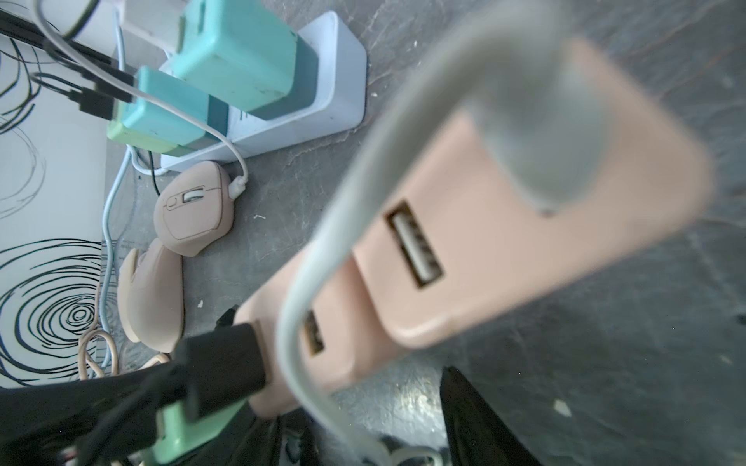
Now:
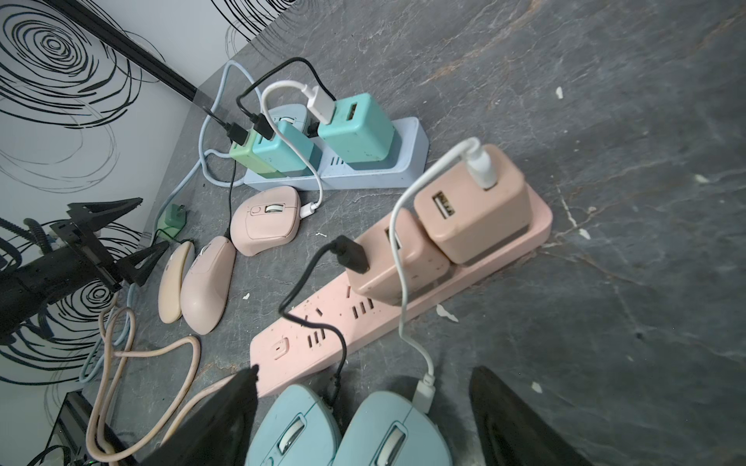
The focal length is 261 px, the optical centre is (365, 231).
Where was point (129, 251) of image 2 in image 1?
[98, 264]
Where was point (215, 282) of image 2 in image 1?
[159, 295]
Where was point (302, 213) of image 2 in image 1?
[231, 193]
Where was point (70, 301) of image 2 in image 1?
[49, 328]
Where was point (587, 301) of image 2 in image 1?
[638, 266]
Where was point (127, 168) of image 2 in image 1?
[61, 174]
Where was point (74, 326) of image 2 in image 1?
[61, 352]
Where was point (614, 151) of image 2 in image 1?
out of view
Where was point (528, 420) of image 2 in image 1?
on the gripper
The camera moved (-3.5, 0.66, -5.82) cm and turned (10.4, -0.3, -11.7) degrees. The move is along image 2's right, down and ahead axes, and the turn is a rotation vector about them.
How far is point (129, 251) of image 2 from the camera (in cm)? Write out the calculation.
In image 1: (98, 264)
Lens distortion: small
With the camera's turn undone = (98, 264) rotated by (-10.4, 0.3, 11.7) degrees = (89, 256)
Parallax in x = 89 − 129 = -40 px
Pixels from centre = 89 − 365 = -276 px
Depth = (focal length × move right − pixels from centre × move ahead) ÷ parallax = (261 × (-3.5) − (-276) × (-5.82)) ÷ (-40) = (-913.5 − 1606.32) ÷ (-40) = -2519.82 ÷ (-40) = 63.0 cm
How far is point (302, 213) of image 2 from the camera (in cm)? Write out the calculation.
In image 1: (231, 193)
Lens distortion: small
With the camera's turn undone = (231, 193) rotated by (-10.4, 0.3, 11.7) degrees = (241, 215)
Parallax in x = 241 − 302 = -61 px
Pixels from centre = 241 − 365 = -124 px
Depth = (focal length × move right − pixels from centre × move ahead) ÷ parallax = (261 × (-3.5) − (-124) × (-5.82)) ÷ (-61) = (-913.5 − 721.68) ÷ (-61) = -1635.18 ÷ (-61) = 26.8 cm
